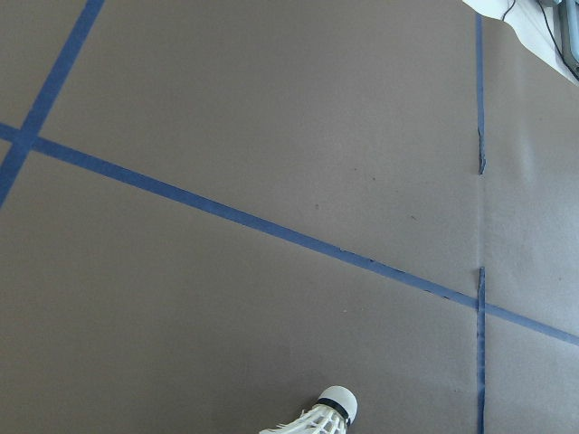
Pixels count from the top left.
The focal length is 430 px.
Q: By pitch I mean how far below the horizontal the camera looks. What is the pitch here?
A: 56°
